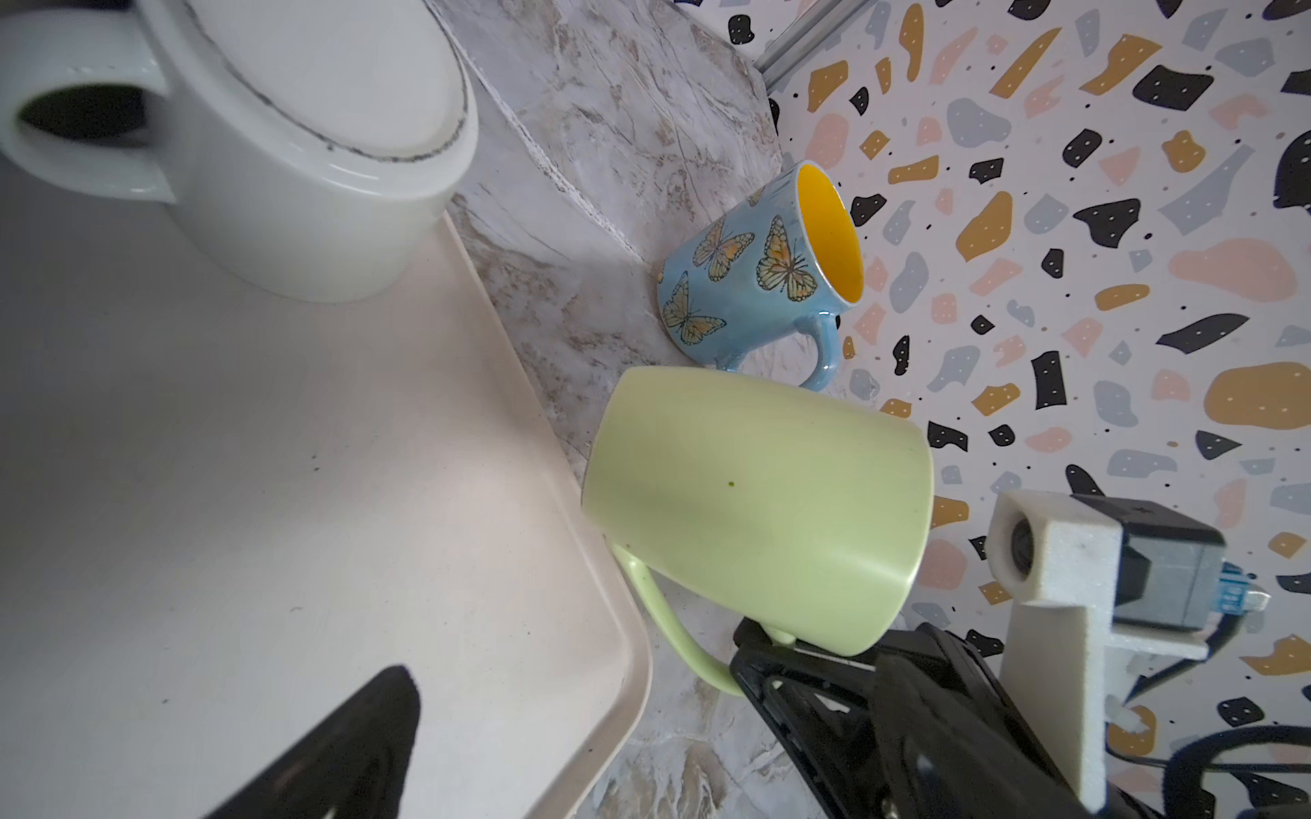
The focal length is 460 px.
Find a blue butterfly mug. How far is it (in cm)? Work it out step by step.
Position in the image: (767, 277)
Opposite edges: (720, 217), (834, 376)
Span in pixels = √((834 - 720)² + (376 - 217)²) = 196 px
True span ≈ 11.2 cm
Depth = focal length × true span / span in pixels = 460 × 11.2 / 196 = 26.3 cm
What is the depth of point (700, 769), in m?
0.271
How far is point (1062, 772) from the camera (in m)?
0.141
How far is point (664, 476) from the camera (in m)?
0.137
